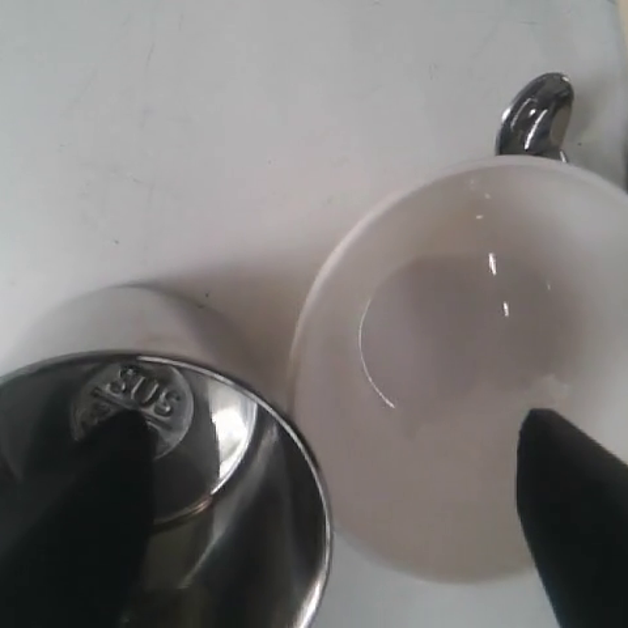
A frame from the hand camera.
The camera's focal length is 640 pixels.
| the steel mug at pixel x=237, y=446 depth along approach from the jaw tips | 7.3 cm. |
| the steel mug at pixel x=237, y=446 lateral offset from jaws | Left: 3.0 cm. |
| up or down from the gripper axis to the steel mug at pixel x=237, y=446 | Down. |
